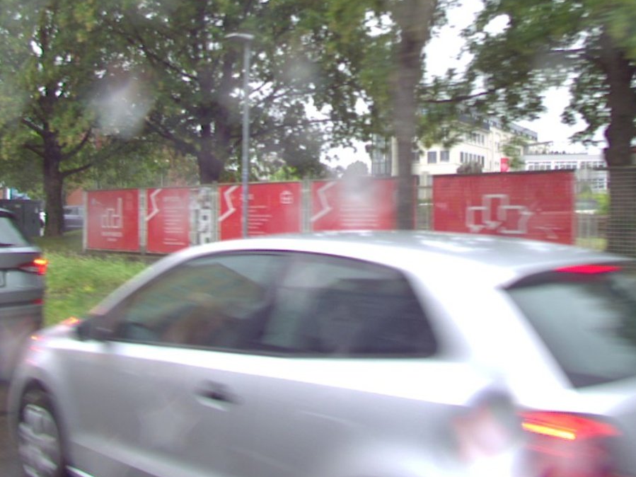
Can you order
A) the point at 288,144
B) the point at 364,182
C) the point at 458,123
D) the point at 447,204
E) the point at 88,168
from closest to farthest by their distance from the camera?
the point at 447,204 → the point at 364,182 → the point at 458,123 → the point at 288,144 → the point at 88,168

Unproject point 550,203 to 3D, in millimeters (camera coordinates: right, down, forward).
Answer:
(3274, -488, 9985)

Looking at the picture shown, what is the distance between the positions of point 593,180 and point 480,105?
192 inches

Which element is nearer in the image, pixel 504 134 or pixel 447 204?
pixel 447 204

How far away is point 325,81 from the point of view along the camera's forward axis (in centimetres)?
2212

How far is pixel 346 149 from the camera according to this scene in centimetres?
2182

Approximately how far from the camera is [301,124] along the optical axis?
2048cm

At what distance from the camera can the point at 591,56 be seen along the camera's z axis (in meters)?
12.5

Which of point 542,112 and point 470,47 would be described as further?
point 542,112

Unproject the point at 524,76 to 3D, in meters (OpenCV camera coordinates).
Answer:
(3.46, -2.64, 11.72)

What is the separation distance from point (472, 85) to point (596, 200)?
4.28 m

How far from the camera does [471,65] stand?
12.9m

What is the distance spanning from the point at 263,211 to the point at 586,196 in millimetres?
6223

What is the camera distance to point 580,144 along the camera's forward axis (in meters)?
16.7

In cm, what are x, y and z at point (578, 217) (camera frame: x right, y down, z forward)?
(357, -29, 972)

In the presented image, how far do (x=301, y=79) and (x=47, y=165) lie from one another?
10.0 metres

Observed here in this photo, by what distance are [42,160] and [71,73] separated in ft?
29.7

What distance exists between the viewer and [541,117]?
15.9 metres

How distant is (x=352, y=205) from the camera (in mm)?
12222

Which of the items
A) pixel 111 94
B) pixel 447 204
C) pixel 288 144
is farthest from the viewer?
pixel 288 144

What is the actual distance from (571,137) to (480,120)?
12.4ft

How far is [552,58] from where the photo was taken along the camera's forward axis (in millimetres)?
11655

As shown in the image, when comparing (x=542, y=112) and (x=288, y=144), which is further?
(x=288, y=144)
